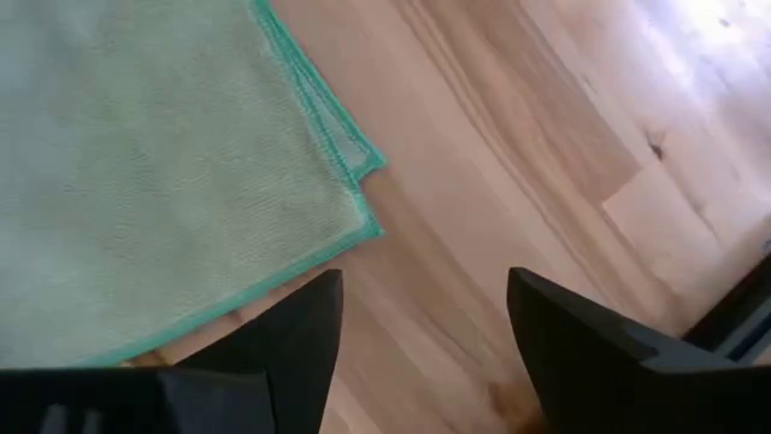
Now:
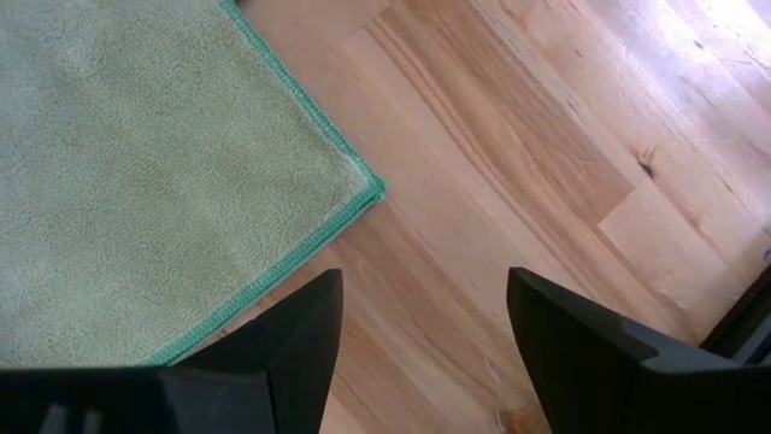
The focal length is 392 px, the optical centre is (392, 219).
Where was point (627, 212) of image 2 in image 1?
[632, 194]
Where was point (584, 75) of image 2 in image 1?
[603, 48]
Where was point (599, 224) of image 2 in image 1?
[603, 204]
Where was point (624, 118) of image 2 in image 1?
[639, 97]
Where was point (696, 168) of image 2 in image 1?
[707, 153]
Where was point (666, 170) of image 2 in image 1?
[675, 151]
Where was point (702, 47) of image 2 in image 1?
[728, 26]
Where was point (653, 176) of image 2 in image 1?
[661, 157]
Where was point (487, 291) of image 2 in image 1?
[486, 265]
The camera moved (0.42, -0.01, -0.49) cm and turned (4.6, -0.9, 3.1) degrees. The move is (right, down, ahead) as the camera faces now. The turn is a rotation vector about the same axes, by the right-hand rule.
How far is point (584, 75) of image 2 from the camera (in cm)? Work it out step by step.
Match in image 1: (603, 48)
Lens distortion: small
With the camera's turn undone = (603, 48) rotated by (-4.6, 0.9, -3.1) degrees = (596, 72)
Parallax in x = 596 - 584 = 12 px
Pixels from centre = 596 - 392 = 204 px
Depth = (focal length * move right - pixels from centre * move ahead) / parallax = (392 * 0.42 - 204 * (-0.49)) / 12 = (164.64 - (-99.96)) / 12 = 264.6 / 12 = 22.1 cm
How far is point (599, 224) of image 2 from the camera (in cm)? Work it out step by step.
Match in image 1: (603, 204)
Lens distortion: small
With the camera's turn undone = (603, 204) rotated by (-4.6, 0.9, -3.1) degrees = (611, 224)
Parallax in x = 611 - 599 = 12 px
Pixels from centre = 611 - 392 = 219 px
Depth = (focal length * move right - pixels from centre * move ahead) / parallax = (392 * 0.42 - 219 * (-0.49)) / 12 = (164.64 - (-107.31)) / 12 = 271.95 / 12 = 22.7 cm
